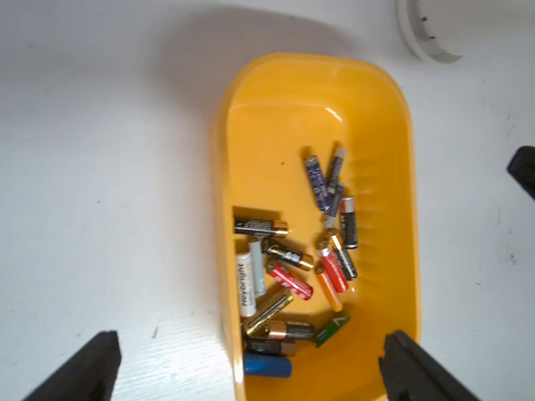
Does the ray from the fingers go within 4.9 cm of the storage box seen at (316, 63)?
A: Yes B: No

B: No

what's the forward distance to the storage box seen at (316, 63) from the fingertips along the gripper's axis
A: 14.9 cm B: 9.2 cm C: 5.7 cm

A: 14.9 cm

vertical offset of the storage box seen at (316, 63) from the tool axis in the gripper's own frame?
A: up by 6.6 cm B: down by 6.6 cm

A: up by 6.6 cm

